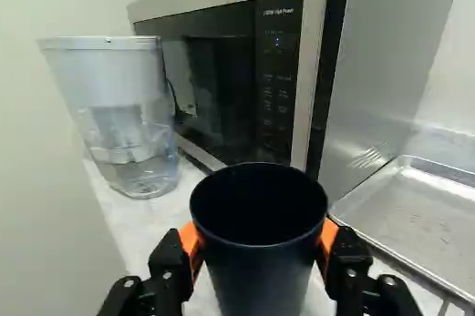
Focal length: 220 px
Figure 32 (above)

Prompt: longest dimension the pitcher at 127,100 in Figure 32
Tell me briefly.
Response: Probably 25.5 centimeters.

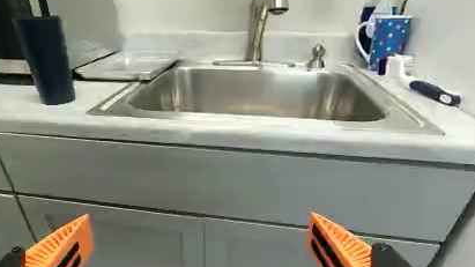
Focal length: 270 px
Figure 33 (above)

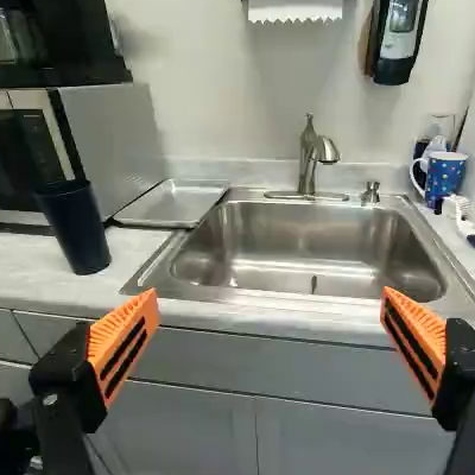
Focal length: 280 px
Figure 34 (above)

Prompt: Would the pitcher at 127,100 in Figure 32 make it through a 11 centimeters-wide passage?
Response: No.

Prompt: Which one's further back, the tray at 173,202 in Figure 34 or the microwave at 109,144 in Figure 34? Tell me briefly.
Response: My answer is the tray.

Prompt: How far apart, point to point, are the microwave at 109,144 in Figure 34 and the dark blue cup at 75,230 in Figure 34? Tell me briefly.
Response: It's about 27.9 centimeters.

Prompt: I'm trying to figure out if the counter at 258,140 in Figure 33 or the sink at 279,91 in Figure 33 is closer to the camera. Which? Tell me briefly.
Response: The counter.

